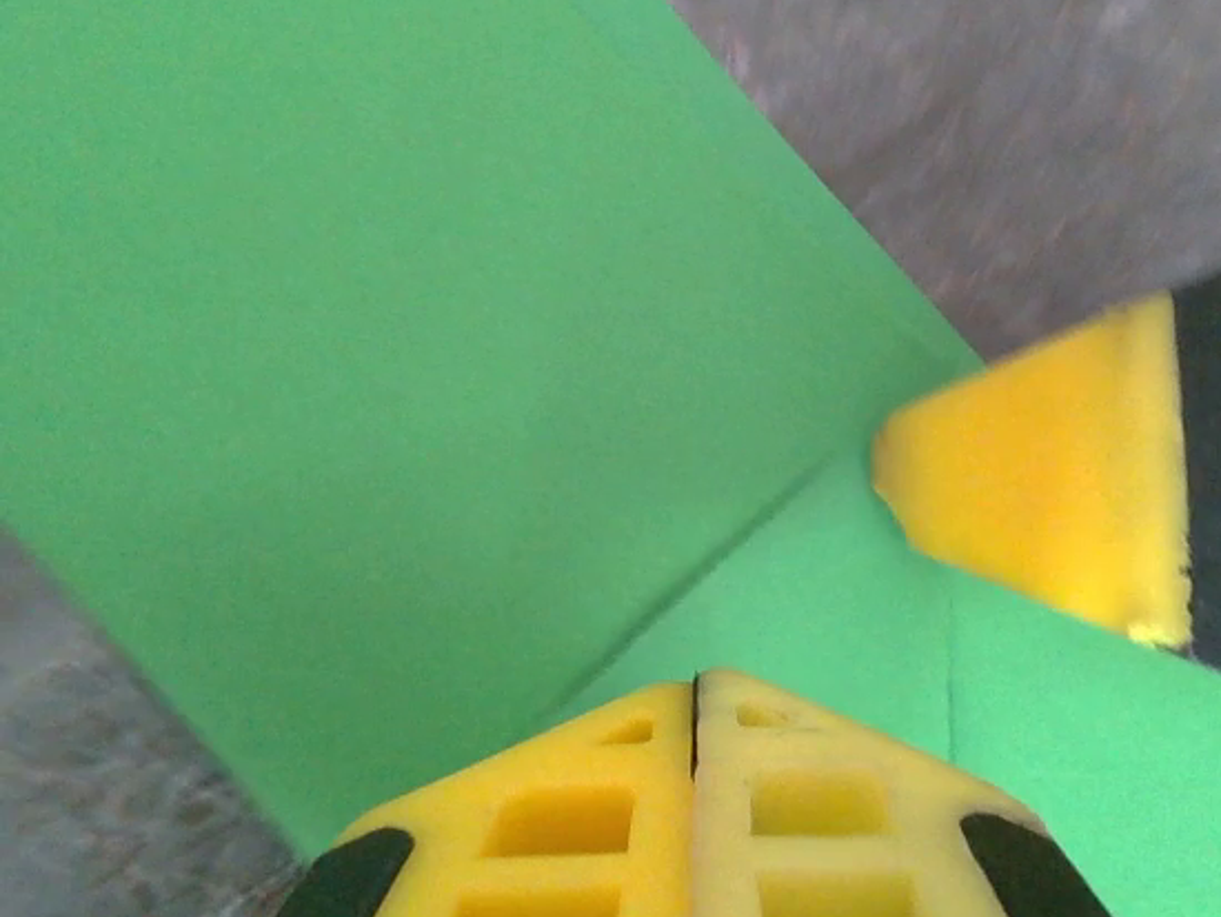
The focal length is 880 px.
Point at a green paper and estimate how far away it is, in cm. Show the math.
Pixel: (416, 345)
Endpoints: (48, 560), (623, 51)
Span in the image = sqrt((623 - 48)^2 + (560 - 51)^2) = 768 px
Actual span ≈ 10.7 cm
Distance from the camera = focal length * actual span / span in the image = 880 * 10.7 / 768 = 12.3 cm
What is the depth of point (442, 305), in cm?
11.8
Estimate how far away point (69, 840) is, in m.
0.086
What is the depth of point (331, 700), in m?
0.099
